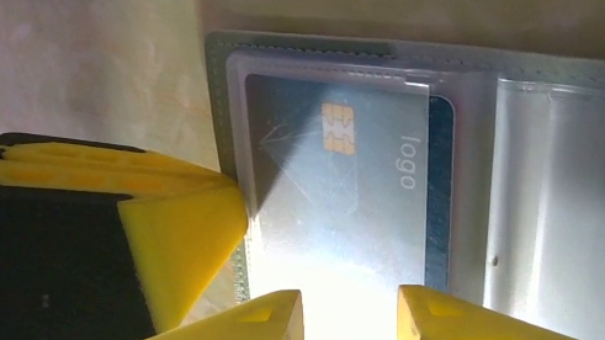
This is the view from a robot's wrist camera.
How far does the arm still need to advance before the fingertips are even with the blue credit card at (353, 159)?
Approximately 2.4 cm.

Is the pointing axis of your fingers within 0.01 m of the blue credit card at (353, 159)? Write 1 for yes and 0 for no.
0

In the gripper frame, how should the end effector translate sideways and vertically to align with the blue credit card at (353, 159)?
0.1 cm right and 2.0 cm up.

